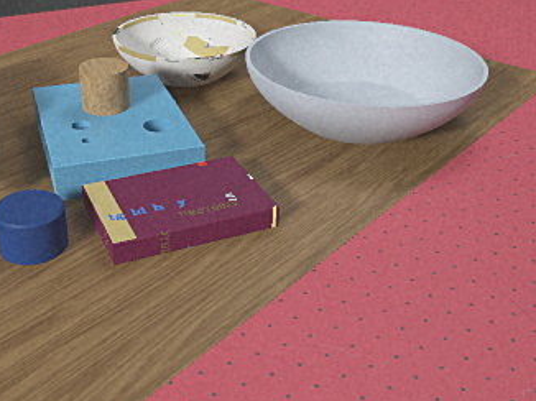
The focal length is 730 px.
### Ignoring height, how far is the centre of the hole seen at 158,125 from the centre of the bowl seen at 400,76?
0.163 metres

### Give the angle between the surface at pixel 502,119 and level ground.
1°

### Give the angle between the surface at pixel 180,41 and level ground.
44°

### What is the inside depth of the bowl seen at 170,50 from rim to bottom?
0.032 metres

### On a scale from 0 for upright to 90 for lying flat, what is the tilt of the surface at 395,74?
49°

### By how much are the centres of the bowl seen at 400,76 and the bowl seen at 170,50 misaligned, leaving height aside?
0.158 metres

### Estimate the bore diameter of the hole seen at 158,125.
0.020 metres

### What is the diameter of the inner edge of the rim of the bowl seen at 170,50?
0.114 metres

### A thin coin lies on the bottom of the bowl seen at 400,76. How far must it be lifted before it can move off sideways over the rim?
0.040 metres

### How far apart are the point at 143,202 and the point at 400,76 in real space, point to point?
0.276 metres

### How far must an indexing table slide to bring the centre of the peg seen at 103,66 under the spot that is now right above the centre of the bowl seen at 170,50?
0.132 metres

